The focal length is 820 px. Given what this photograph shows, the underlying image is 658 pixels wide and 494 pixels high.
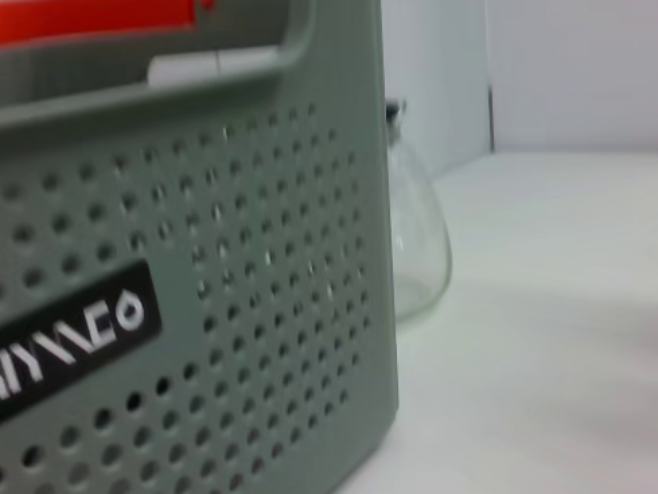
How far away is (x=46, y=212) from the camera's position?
0.189 metres

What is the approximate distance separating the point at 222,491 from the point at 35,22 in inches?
11.88

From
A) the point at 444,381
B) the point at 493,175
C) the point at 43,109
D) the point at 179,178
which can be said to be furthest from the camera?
the point at 493,175

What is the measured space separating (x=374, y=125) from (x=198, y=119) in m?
0.093

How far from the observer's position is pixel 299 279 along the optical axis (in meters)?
0.269

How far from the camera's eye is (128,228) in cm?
20.8

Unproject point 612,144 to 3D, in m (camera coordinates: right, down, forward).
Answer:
(0.282, -0.102, 0.843)

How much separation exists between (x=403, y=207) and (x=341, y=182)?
0.585 ft

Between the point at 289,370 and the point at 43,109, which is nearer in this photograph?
the point at 43,109

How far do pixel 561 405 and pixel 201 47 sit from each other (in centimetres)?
23.3

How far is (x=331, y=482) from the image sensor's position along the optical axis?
298 millimetres

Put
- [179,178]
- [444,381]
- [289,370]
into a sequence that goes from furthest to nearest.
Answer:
[444,381] → [289,370] → [179,178]

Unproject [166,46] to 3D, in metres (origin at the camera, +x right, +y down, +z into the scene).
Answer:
(-0.082, -0.101, 0.409)

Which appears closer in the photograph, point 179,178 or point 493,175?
point 179,178

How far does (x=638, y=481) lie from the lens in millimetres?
303

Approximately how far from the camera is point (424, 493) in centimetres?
30.7

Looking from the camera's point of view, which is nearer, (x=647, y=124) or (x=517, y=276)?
(x=517, y=276)

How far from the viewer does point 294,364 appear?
0.270 meters

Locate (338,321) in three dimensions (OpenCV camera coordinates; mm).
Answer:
(3, 26, 291)

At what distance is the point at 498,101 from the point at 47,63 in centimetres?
56.9

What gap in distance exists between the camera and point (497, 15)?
87.1 cm

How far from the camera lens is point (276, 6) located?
1.167 ft

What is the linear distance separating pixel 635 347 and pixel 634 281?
9.3 centimetres
